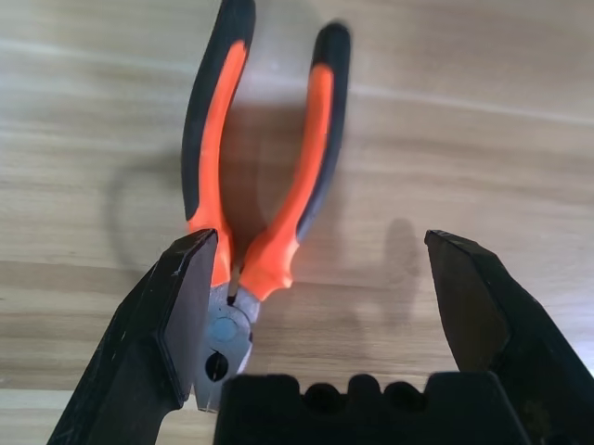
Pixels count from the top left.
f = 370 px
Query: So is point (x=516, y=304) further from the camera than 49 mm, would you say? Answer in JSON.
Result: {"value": true}
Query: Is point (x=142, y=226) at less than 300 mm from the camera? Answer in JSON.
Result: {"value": true}
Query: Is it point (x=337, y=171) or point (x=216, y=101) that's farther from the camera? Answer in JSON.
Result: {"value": "point (x=337, y=171)"}
